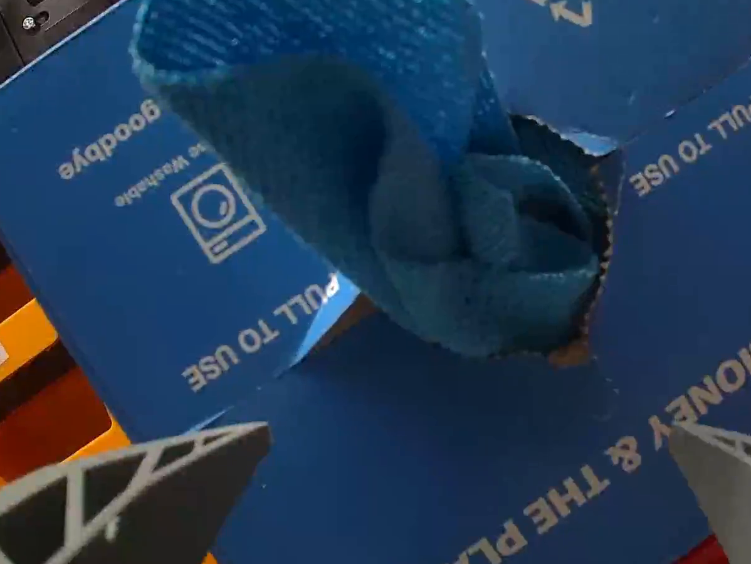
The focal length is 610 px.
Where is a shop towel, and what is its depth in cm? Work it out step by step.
Location: (352, 132)
Edges: (291, 230), (479, 17)
Apparent size = √((479 - 291)² + (230 - 17)²) = 284 px
Physical size ≈ 4.4 cm
Depth = focal length × physical size / apparent size = 610 × 4.4 / 284 = 9.5 cm
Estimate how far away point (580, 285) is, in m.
0.134
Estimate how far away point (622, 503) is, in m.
0.138
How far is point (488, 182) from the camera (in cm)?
12.2
